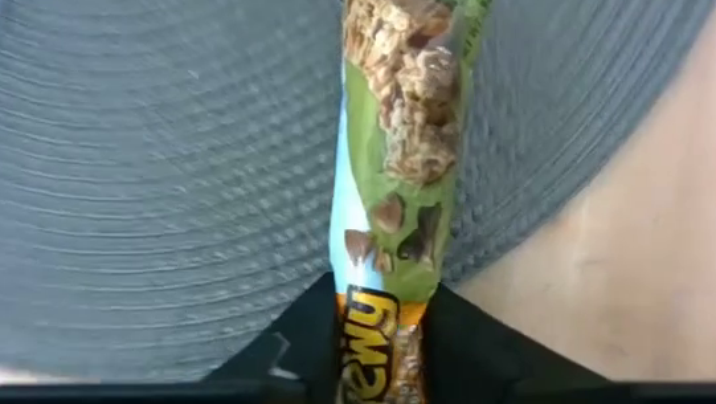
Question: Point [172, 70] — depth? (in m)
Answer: Point [172, 70] has a depth from the camera of 0.132 m.

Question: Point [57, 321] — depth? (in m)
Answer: Point [57, 321] has a depth from the camera of 0.128 m.

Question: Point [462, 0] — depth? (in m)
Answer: Point [462, 0] has a depth from the camera of 0.081 m.

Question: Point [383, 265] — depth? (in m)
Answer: Point [383, 265] has a depth from the camera of 0.083 m.

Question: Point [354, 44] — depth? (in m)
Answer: Point [354, 44] has a depth from the camera of 0.085 m.

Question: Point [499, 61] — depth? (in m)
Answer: Point [499, 61] has a depth from the camera of 0.130 m.

